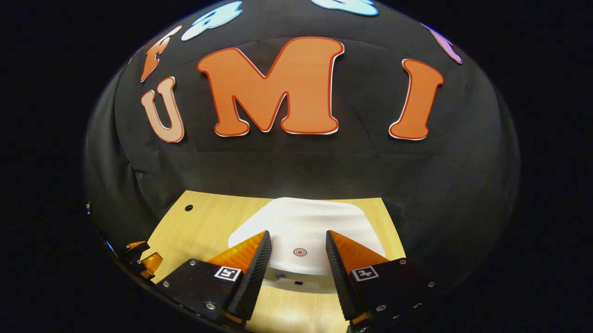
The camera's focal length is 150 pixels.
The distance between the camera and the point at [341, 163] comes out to 43.7 cm.
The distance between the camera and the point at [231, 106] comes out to 31.5 cm.
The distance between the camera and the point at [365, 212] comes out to 57.2 cm.
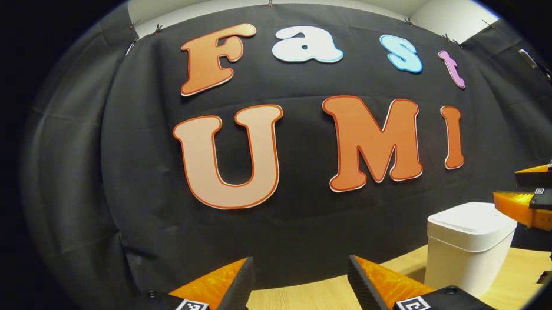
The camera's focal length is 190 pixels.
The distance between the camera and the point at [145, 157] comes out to 39.5 cm.
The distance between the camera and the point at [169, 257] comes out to 38.8 cm.
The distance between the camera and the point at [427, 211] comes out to 38.7 cm.
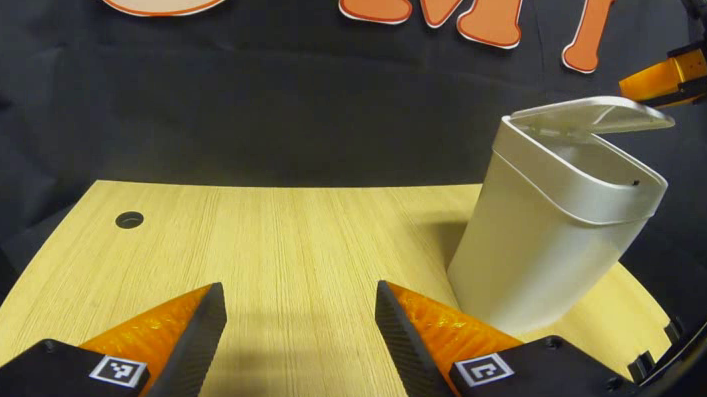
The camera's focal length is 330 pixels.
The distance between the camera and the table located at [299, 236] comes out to 53.2 cm.
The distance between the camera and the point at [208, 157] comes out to 54.4 cm.
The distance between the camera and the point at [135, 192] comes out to 53.0 cm.
